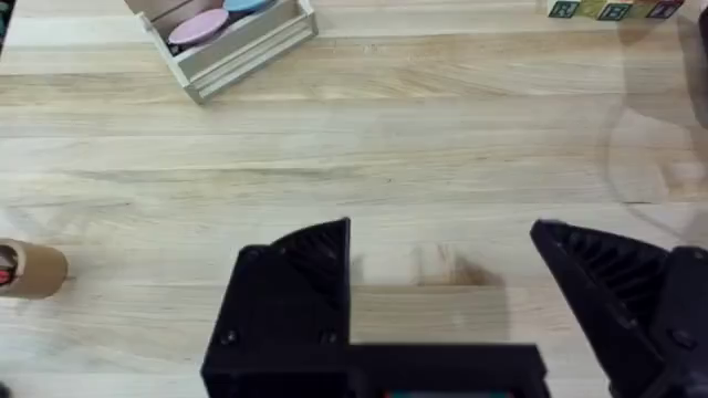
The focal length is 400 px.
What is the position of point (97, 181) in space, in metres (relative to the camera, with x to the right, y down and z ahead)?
(-0.311, -0.026, 0.495)

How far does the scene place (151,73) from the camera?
54.0cm

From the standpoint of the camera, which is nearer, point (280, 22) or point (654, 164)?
point (654, 164)

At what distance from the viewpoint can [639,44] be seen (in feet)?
1.664

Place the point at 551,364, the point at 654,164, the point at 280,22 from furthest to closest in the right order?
the point at 280,22 → the point at 654,164 → the point at 551,364

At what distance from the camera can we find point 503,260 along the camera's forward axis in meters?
0.437

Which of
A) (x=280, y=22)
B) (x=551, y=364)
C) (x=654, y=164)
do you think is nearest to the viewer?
(x=551, y=364)

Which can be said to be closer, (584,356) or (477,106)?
(584,356)

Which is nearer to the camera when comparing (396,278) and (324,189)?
(396,278)

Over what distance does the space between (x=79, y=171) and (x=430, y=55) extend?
46.8 cm

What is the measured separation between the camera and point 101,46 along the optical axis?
56.0cm

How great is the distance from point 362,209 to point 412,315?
0.422 ft

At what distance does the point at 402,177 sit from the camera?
472 mm

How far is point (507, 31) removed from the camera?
525 millimetres

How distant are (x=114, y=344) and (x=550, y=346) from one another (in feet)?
1.508

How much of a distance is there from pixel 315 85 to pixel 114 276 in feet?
1.084

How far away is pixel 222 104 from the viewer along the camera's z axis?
51.8 centimetres

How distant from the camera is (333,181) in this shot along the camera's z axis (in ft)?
1.562

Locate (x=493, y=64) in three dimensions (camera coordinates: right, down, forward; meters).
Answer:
(0.181, -0.176, 0.511)

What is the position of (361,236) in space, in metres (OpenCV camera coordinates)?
(0.012, 0.037, 0.454)

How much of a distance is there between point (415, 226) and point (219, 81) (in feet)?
1.010

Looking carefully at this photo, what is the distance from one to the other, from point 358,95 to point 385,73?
0.046m

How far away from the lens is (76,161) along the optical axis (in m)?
0.506
